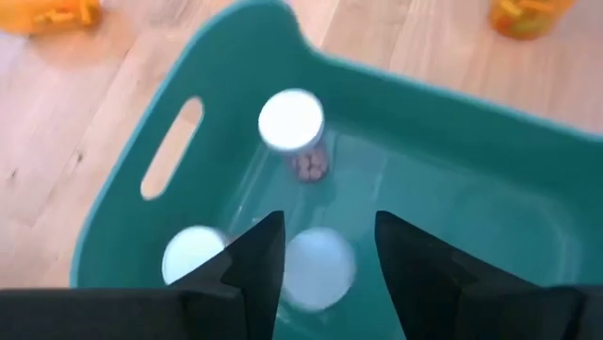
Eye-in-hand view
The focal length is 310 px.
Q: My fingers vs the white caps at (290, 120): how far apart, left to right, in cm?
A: Left by 1.5 cm.
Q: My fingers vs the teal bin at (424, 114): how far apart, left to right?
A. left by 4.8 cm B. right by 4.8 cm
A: B
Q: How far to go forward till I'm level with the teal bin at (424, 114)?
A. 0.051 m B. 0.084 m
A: A
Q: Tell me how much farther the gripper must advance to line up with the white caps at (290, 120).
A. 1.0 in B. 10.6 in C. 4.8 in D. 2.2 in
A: A
